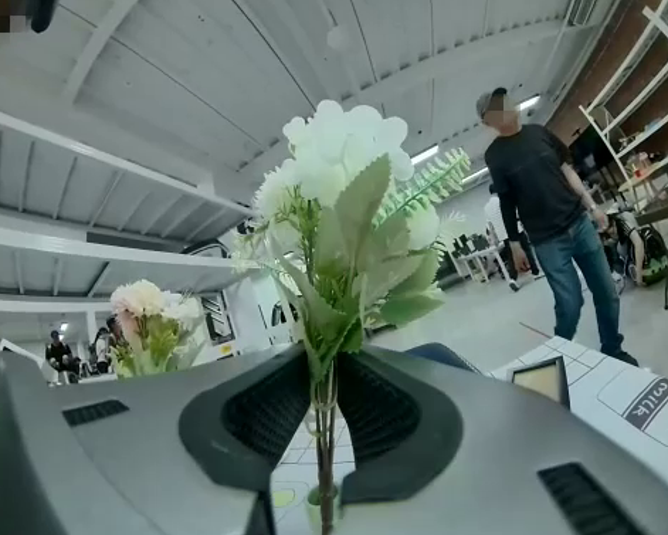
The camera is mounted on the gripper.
I need the depth offset of the point at (461, 351) relative to the point at (404, 67), please. [cm] About 63 centimetres further away.
What distance is the point at (319, 304) from the camera at in cm? I'd say 10 centimetres.
If I'm looking through this camera, how far away is the point at (258, 178) in cm? It's roughly 236 centimetres from the lens.
depth from camera for the point at (185, 344)
[cm] About 25 centimetres.
